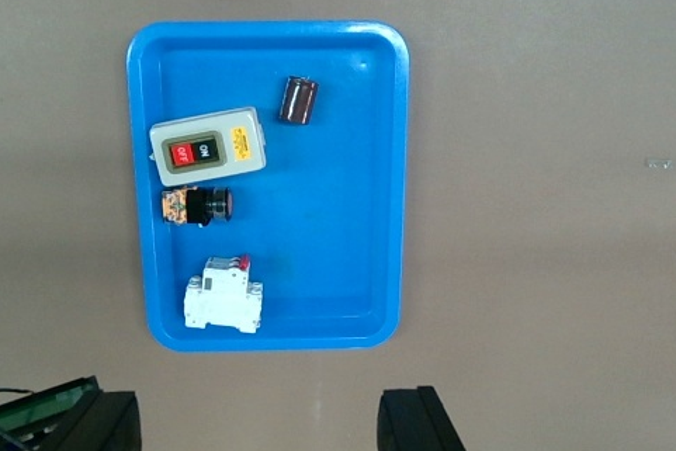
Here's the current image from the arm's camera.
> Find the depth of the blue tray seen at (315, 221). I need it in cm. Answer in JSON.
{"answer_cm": 57.5}
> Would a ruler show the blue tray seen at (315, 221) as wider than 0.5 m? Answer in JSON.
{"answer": false}
